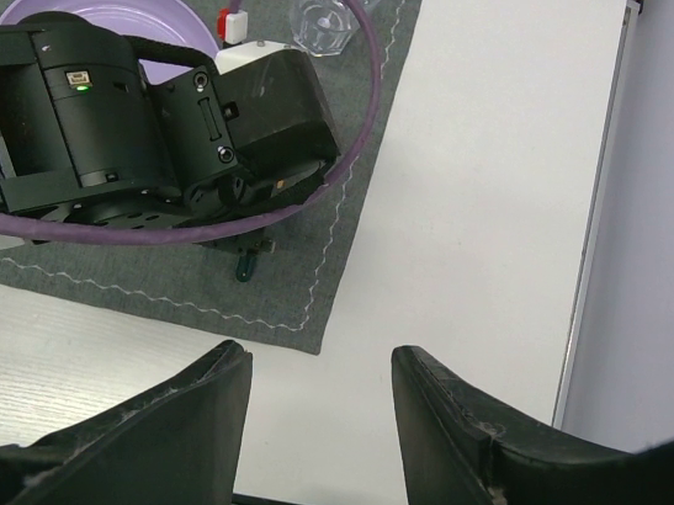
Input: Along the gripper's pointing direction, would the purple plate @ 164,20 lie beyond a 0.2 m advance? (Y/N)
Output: Y.
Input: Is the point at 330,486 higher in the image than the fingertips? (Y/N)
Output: N.
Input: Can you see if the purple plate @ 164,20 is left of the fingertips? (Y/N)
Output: Y.
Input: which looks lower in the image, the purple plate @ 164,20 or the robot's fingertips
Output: The robot's fingertips.
